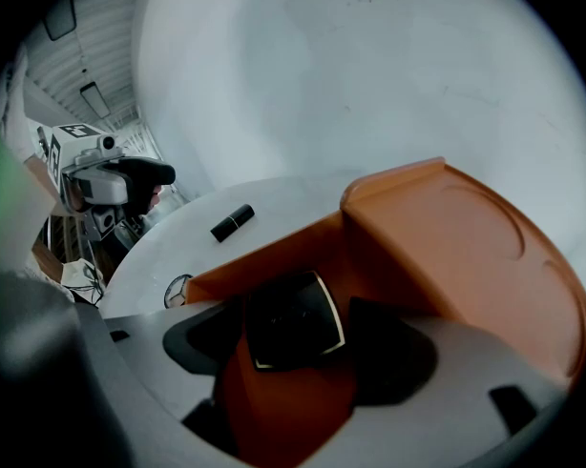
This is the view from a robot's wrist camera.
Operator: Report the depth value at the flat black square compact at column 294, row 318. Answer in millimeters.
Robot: I'd say 89 millimeters.
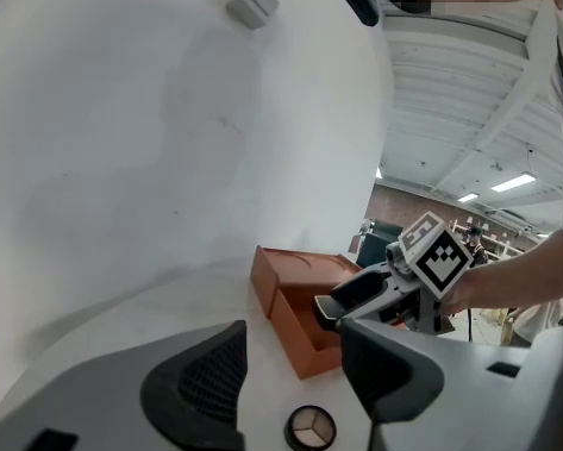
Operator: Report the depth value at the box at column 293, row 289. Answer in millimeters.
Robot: I'd say 286 millimeters.
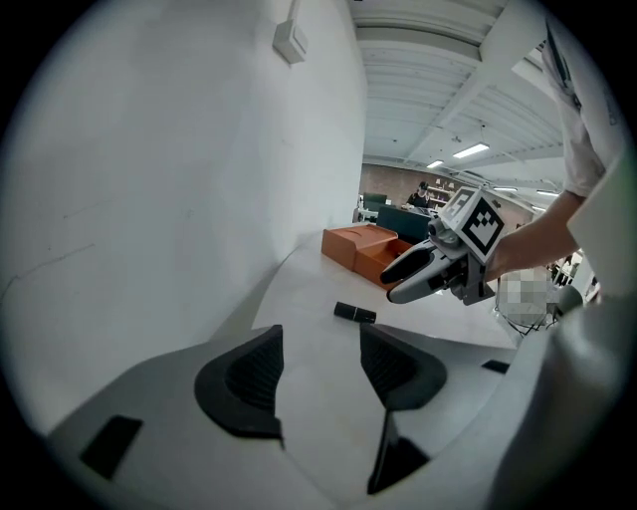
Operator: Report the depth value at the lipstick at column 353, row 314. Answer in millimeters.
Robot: I'd say 240 millimeters.
